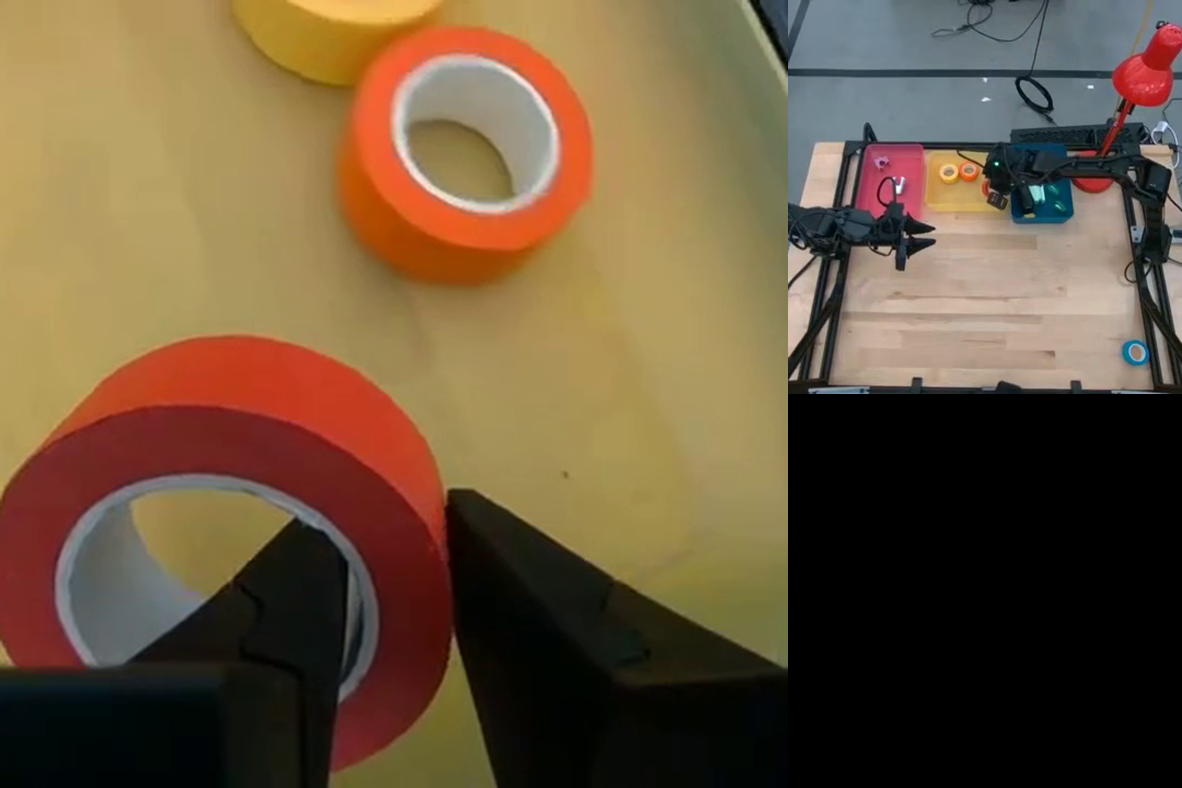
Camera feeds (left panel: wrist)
Give me the side offset to the orange roll at column 474, row 149, measured from the fingertips. [cm]
Right by 3.2 cm

left/right distance from the fingertips to the red tape roll at column 223, row 515
[cm]
Left by 3.4 cm

Along the gripper's own up/down axis, how far is the orange roll at column 474, row 149 from the gripper's pointing line? [cm]
Up by 5.2 cm

